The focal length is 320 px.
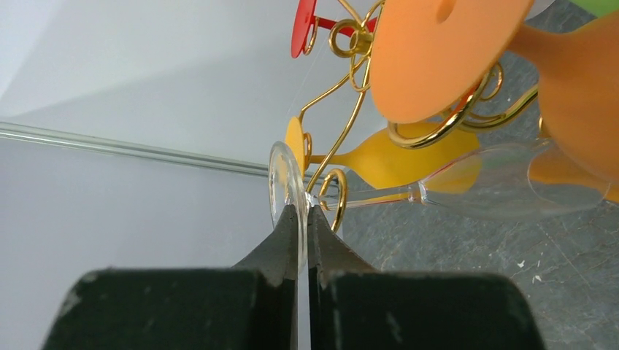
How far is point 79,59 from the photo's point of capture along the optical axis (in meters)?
0.588

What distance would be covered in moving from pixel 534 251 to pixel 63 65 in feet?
2.765

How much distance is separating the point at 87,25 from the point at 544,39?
2.129 ft

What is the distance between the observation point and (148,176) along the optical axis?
84.4 cm

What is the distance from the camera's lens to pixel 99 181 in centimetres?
79.6

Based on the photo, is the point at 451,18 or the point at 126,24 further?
the point at 126,24

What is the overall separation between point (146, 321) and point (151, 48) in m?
0.647

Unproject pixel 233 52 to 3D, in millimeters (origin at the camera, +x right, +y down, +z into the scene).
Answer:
(-136, -227, 577)

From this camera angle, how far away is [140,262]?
757 millimetres

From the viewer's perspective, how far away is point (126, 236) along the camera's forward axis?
0.769m

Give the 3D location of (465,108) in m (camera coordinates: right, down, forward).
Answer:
(0.046, -0.020, 0.091)

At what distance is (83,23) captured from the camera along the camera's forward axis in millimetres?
523

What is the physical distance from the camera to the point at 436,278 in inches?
1.35

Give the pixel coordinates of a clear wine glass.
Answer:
[504,189]

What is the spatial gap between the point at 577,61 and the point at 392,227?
0.595m

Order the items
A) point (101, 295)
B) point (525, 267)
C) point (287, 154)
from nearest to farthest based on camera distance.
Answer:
point (101, 295) → point (287, 154) → point (525, 267)

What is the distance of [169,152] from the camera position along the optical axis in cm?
87.1

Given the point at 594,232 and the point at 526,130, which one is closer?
the point at 594,232
